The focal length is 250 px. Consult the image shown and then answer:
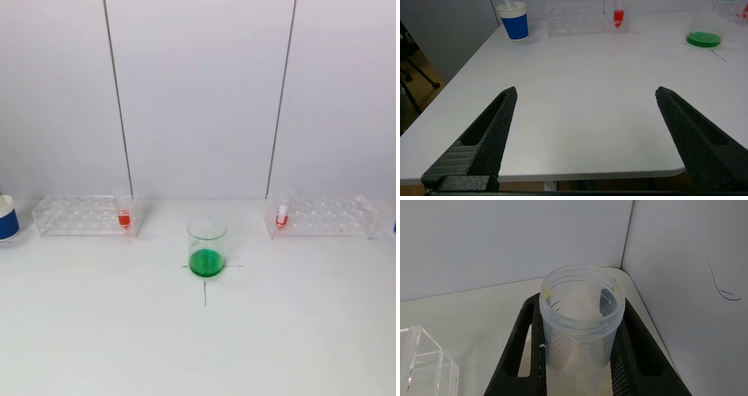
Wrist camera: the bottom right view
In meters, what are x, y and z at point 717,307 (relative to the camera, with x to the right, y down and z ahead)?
(0.089, 0.006, 0.162)

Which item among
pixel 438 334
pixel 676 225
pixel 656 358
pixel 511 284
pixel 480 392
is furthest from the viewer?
pixel 511 284

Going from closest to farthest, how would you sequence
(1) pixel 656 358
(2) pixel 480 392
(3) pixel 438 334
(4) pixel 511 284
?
1. (1) pixel 656 358
2. (2) pixel 480 392
3. (3) pixel 438 334
4. (4) pixel 511 284

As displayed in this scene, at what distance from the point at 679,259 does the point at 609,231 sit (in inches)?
3.88

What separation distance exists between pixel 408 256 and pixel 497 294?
98 mm

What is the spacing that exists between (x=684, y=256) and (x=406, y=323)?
0.282 metres

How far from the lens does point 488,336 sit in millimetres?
251

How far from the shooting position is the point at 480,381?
219mm

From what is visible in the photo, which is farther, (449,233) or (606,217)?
(606,217)

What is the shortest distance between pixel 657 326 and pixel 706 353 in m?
0.069

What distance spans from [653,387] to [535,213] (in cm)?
20.1

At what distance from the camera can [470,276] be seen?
0.275 meters

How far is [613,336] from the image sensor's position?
0.101m

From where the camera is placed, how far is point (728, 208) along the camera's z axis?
0.464ft

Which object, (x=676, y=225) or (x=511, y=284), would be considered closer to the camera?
(x=676, y=225)

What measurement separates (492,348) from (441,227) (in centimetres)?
12.4

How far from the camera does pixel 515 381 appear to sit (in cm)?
7.7

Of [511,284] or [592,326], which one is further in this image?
[511,284]

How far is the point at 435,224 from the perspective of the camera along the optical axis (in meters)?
0.219

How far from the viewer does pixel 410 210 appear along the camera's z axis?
0.673ft

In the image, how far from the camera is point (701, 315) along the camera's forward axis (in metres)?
0.179

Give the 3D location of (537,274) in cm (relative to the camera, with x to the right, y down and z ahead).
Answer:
(-4.4, -2.8, 29.6)

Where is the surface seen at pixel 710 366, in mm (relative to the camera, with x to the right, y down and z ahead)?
(94, 48, 177)
